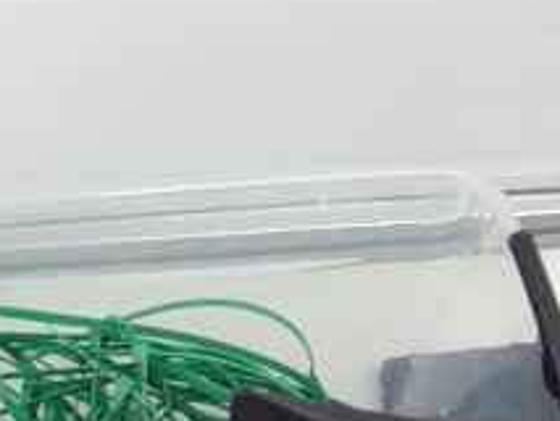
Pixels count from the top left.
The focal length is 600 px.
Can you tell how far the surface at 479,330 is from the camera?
Depth: 38.7 centimetres.
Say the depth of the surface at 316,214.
I'd say 40.4 centimetres.
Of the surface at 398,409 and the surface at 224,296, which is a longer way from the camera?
The farther one is the surface at 224,296.
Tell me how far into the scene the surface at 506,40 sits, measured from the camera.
Around 35.7 centimetres.
